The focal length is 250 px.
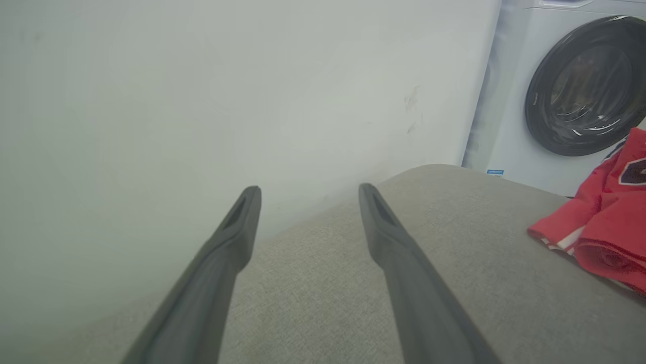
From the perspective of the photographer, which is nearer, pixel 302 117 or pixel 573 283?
pixel 573 283

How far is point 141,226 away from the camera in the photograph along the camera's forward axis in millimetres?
349

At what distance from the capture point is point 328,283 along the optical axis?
0.818ft

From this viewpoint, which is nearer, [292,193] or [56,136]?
[56,136]

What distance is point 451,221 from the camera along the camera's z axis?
1.118 feet

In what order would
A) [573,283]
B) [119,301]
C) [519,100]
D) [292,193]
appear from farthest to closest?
[519,100] > [292,193] > [119,301] > [573,283]

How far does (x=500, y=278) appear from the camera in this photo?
0.244 metres

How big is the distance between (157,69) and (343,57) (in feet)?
1.088

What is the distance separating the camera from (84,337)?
0.210 meters

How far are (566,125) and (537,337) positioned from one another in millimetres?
1089

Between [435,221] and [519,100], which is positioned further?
[519,100]

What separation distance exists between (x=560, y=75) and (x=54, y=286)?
141.1 centimetres

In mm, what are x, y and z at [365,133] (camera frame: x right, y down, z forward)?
(107, -99, 609)

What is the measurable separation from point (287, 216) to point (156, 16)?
1.254 ft

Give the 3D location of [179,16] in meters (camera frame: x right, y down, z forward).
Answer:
(-0.179, -0.200, 0.307)

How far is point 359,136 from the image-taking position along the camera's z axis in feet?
1.967

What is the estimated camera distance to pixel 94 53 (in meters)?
0.266

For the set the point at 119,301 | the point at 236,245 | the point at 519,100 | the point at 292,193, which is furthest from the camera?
the point at 519,100

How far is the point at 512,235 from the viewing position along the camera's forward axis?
12.15 inches

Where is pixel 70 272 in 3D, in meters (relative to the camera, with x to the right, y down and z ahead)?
(-0.328, 0.129, 0.308)

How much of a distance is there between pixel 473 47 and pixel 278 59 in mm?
801

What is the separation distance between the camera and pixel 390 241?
76 mm

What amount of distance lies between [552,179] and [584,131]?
23.4cm
